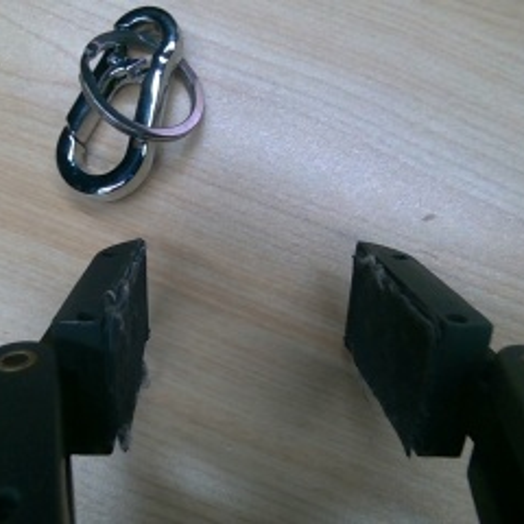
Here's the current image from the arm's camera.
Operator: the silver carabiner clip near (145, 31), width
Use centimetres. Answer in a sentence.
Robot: A gripper closing on the silver carabiner clip near (145, 31) needs an opening of about 2.3 centimetres.
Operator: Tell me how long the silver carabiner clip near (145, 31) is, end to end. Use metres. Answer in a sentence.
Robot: Tip to tip, the silver carabiner clip near (145, 31) measures about 0.040 metres.
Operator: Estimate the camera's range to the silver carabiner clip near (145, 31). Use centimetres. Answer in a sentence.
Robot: From the viewpoint of this photo, the silver carabiner clip near (145, 31) is 11.5 centimetres away.
